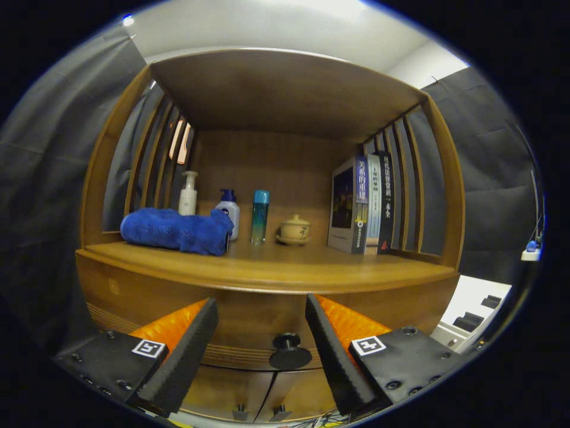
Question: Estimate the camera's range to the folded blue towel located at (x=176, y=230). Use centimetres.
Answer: Looks like 22.9cm.

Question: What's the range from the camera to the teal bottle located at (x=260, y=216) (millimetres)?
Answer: About 462mm.

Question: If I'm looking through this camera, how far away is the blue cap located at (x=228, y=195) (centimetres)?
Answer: About 46.0cm from the camera.

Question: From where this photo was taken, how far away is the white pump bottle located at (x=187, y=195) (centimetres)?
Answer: Looks like 43.5cm.

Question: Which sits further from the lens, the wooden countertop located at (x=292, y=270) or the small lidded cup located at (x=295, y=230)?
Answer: The small lidded cup is deeper.

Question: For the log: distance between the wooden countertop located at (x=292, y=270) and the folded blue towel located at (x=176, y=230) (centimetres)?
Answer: Somewhere around 16.2cm.

